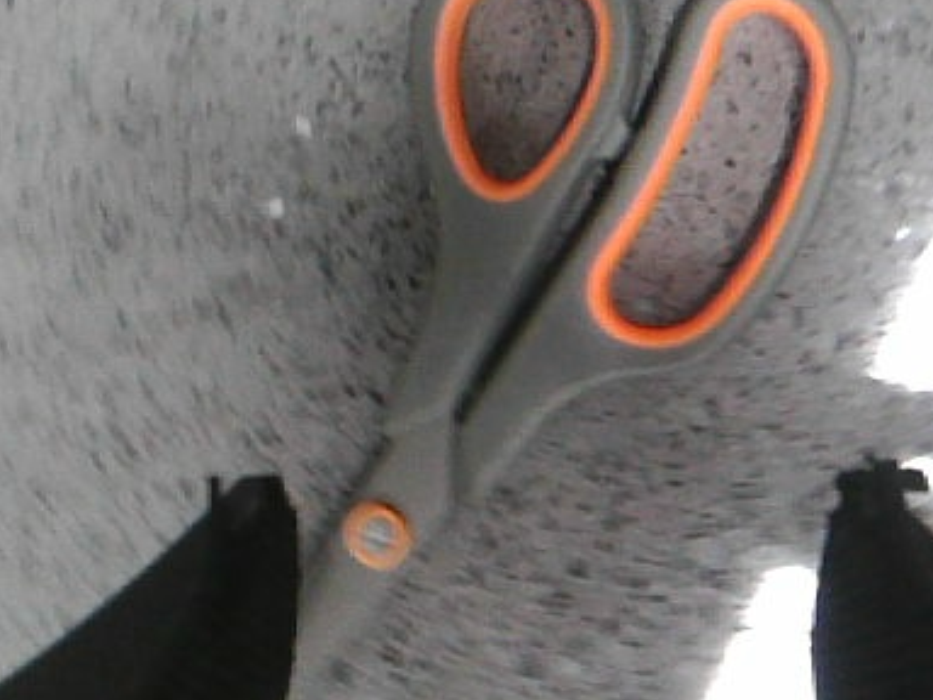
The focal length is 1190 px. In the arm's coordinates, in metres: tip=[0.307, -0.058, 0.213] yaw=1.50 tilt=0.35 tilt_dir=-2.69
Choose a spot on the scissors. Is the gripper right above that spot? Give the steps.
Scissors: pixel (526, 324)
Spot straight below the gripper: (647, 382)
Error right in the picture ≈ -0.021 m
Error up in the picture ≈ 0.011 m
Picture right, in the arm's axes = (cos(yaw), sin(yaw)) = (cos(1.50), sin(1.50)) = (0.071, 0.997)
Picture up, in the arm's axes = (-sin(yaw), cos(yaw)) = (-0.997, 0.071)
Move = error right × picture right + error up × picture up = -0.021 × (0.071, 0.997) + 0.011 × (-0.997, 0.071) = (-0.012, -0.020) m
Goal = tip + move = (0.307, -0.058) + (-0.012, -0.020) = (0.295, -0.078) m
Distance to move = √((-0.012)² + (-0.020)²) = 0.023 m
Lined up (within 0.02 m)? 0.023 ≥ 0.02, so no
